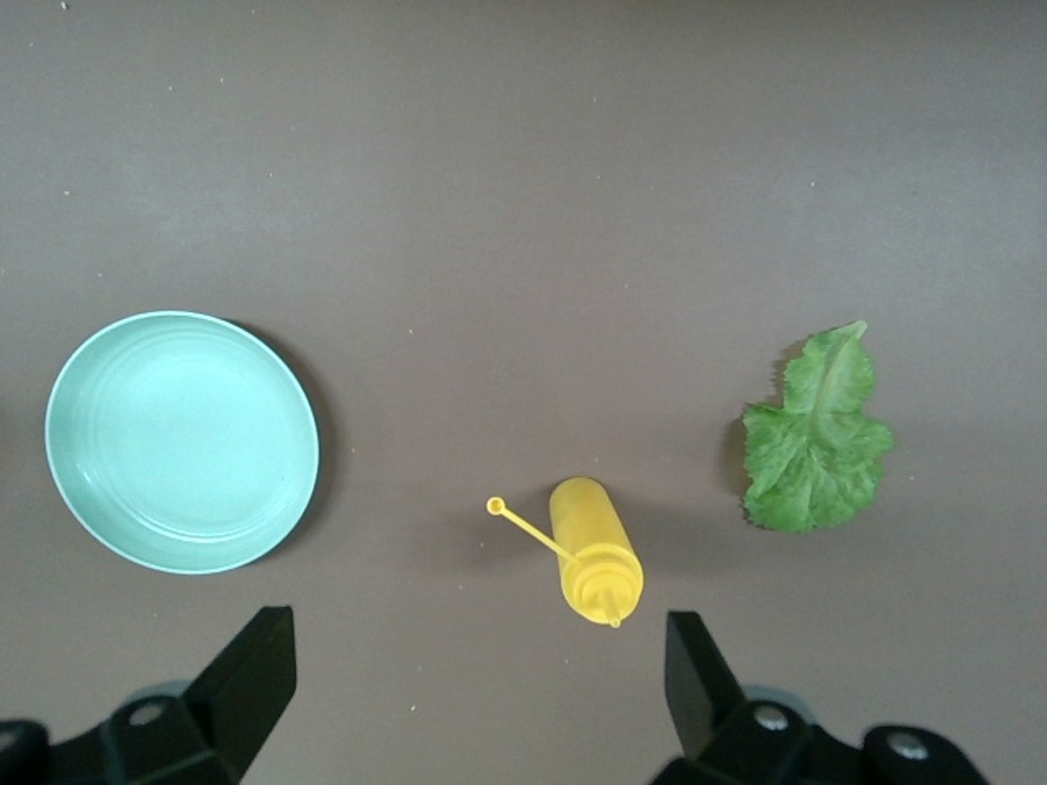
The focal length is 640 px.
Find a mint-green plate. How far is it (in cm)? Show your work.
Location: (184, 445)
Edges: (83, 344), (280, 541)
Size in pixels = √((280 − 83)² + (541 − 344)²) = 279 px
Real size ≈ 19.8 cm
Distance from the camera = focal length × real size ÷ size in pixels = 640 × 19.8 ÷ 279 = 45.4 cm
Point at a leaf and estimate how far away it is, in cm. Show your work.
Location: (815, 450)
Edges: (792, 360), (831, 525)
Size in pixels = √((831 − 792)² + (525 − 360)²) = 170 px
Real size ≈ 13.8 cm
Distance from the camera = focal length × real size ÷ size in pixels = 640 × 13.8 ÷ 170 = 52.0 cm
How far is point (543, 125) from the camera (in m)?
0.453
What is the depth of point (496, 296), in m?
0.472
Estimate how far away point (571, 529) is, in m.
0.400
